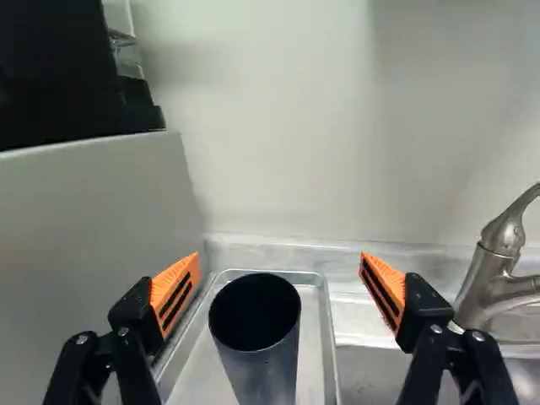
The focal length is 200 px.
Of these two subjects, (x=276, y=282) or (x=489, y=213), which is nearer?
(x=276, y=282)

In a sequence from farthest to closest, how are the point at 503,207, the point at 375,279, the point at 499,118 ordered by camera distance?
1. the point at 503,207
2. the point at 499,118
3. the point at 375,279

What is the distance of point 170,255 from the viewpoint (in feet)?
1.009

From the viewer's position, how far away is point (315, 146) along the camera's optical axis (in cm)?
36.3

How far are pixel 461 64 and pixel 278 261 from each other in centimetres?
44.9

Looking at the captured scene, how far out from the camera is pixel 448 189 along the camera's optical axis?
35.6 centimetres

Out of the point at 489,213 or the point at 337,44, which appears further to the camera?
the point at 489,213

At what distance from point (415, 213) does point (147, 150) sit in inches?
17.87

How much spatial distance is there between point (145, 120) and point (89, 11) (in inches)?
4.46

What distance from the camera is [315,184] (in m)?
0.390

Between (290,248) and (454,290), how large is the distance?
33.7 cm

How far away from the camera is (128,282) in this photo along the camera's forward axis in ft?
0.777

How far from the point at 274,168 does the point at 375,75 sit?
0.218 m

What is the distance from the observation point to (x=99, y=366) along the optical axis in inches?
4.00

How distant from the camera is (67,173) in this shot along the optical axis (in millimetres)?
173

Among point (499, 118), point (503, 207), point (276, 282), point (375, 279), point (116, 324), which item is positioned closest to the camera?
point (116, 324)

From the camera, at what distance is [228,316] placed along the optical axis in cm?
22.1

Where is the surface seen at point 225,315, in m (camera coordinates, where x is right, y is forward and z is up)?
(-0.056, 0.218, -0.113)

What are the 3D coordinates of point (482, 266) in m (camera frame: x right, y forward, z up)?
(0.294, 0.285, -0.080)

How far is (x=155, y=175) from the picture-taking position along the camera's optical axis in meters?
0.273

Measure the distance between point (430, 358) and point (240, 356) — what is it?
130mm

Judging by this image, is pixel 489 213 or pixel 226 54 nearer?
pixel 226 54

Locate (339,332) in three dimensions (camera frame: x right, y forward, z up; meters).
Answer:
(0.106, 0.346, -0.209)
